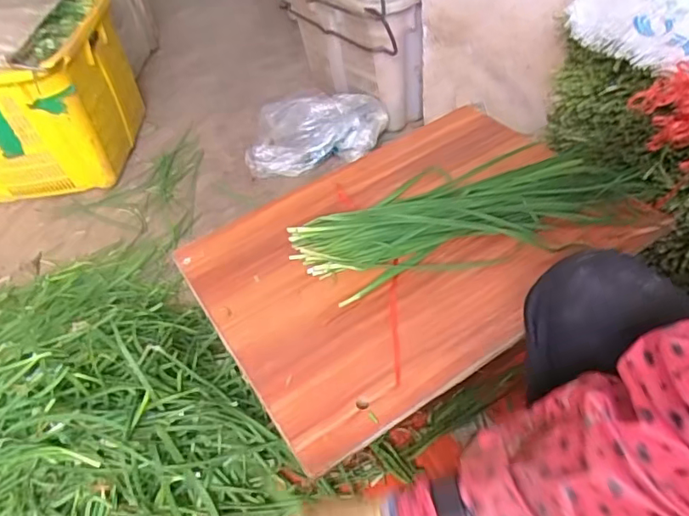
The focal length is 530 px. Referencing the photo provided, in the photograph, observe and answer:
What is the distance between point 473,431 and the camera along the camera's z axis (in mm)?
824

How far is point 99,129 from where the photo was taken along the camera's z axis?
1.40m

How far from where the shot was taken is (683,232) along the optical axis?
31.81 inches

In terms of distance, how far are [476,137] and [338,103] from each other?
0.56m

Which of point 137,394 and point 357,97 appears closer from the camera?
point 137,394

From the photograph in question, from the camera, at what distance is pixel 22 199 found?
1568 mm

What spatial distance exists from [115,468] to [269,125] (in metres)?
0.94

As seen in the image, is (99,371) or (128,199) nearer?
(99,371)

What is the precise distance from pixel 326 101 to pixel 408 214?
730mm

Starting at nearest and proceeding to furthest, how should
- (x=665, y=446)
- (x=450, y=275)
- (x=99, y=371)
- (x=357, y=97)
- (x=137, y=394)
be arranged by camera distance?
(x=665, y=446), (x=450, y=275), (x=137, y=394), (x=99, y=371), (x=357, y=97)

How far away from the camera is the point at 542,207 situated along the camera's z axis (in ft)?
2.29

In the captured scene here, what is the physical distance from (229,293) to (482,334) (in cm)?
32.2

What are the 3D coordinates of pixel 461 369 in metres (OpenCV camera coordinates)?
(0.126, 0.120, 0.570)

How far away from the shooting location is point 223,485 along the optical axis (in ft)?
2.56

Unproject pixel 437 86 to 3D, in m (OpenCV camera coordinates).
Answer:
(0.230, -0.421, 1.300)

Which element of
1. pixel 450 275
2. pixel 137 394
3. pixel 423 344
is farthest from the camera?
pixel 137 394

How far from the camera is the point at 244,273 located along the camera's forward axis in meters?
0.71

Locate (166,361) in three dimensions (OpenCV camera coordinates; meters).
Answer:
(-0.292, 0.170, 0.866)

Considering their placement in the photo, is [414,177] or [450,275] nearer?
[450,275]

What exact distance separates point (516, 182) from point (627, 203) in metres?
0.14

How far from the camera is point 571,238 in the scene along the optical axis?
2.238 feet

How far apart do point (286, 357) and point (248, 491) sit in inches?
11.39

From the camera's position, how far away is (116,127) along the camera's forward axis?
1.44 meters
